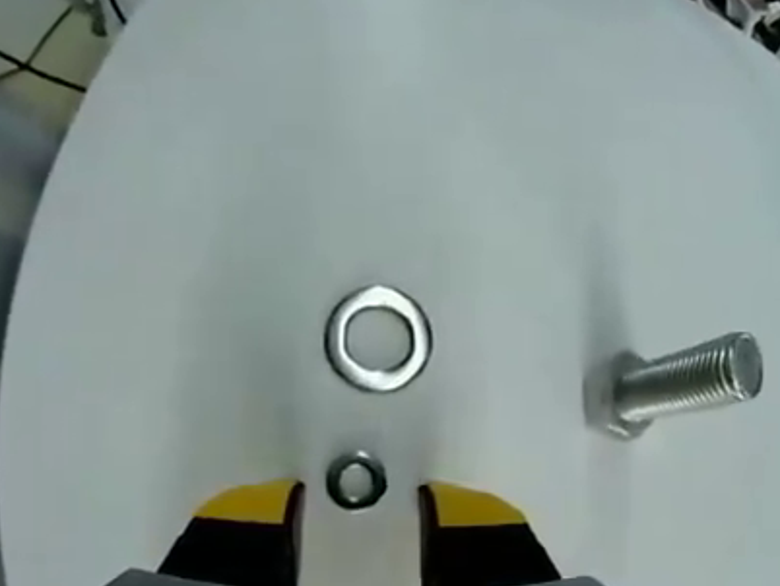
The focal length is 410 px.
- the small washer at (356, 480) grasp width: 1.9 centimeters
- more distant: the large washer at (381, 340) or the bolt at (676, 381): the large washer
- the small washer at (356, 480) depth value: 12.2 centimeters
